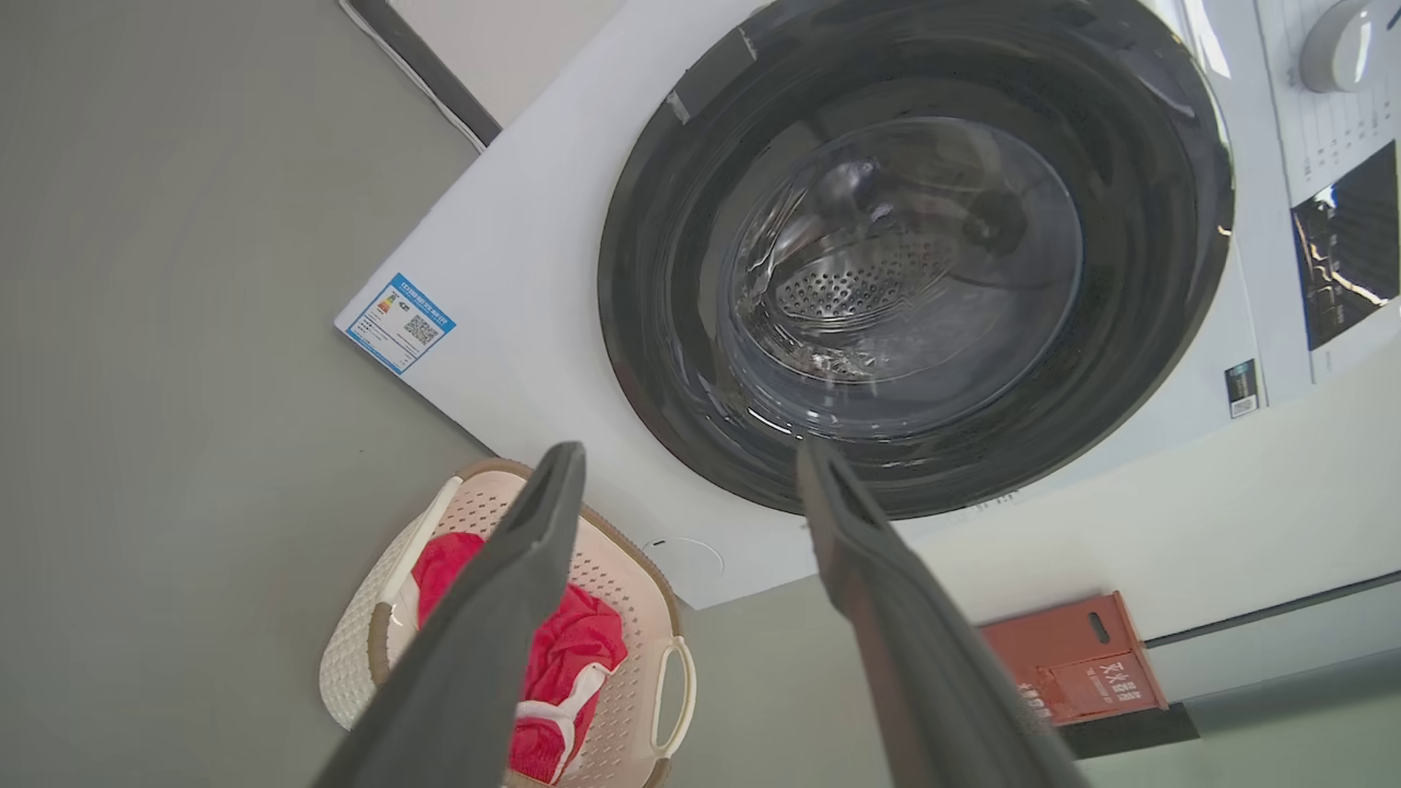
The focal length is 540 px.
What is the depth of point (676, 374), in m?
0.541
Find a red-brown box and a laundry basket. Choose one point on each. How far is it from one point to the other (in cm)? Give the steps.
Red-brown box: pixel (1079, 657), depth ≈ 189.3 cm
Laundry basket: pixel (624, 570), depth ≈ 57.9 cm
Difference across the image ≈ 158.5 cm
Depth difference = 189.3 − 57.9 = 131.4 cm
Distance = √(difference across the image² + depth difference²) = √(158.5² + 131.4²) = 205.9 cm
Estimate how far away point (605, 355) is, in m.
0.559
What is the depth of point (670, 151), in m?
0.412
